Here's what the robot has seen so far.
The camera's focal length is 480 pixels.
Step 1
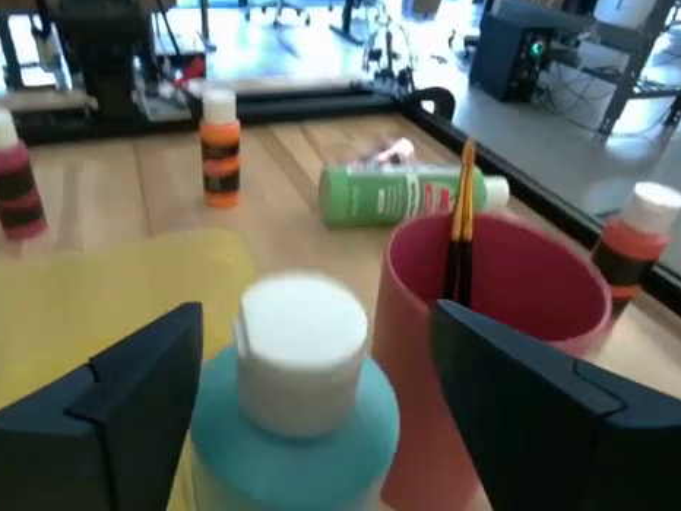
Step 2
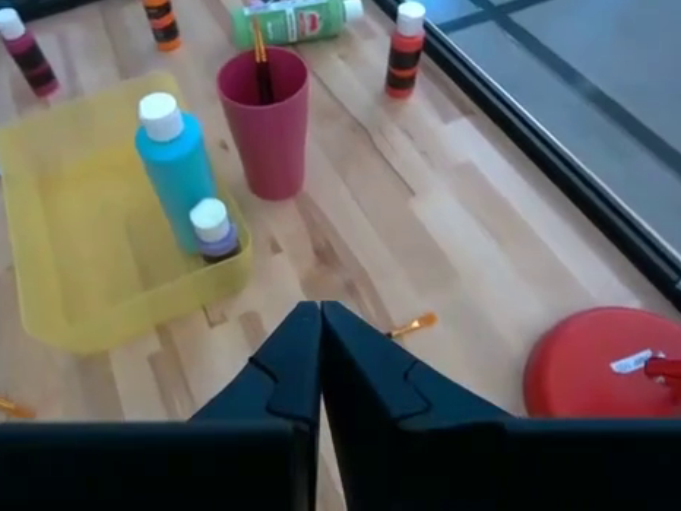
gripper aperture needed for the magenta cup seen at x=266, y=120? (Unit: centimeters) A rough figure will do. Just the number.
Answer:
7
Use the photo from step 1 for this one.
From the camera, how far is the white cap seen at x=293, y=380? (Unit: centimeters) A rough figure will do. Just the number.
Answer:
9
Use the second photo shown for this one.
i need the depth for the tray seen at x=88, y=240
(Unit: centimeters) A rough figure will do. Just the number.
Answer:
47
